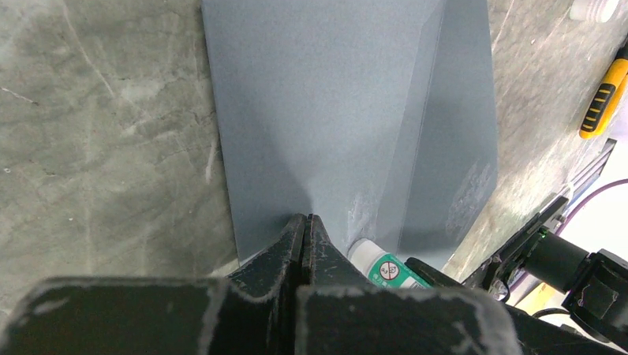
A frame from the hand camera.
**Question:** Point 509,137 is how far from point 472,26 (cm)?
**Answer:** About 13.5 centimeters, straight-line.

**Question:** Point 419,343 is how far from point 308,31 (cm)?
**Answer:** About 10.5 centimeters, straight-line.

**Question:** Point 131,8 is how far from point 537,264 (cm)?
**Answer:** About 50.9 centimeters, straight-line.

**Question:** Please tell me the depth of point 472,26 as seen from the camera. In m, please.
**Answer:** Roughly 0.165 meters from the viewpoint.

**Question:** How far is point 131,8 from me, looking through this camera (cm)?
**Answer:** Estimated at 8.2 centimeters.

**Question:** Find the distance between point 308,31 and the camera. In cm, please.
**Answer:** 11.4 centimeters.

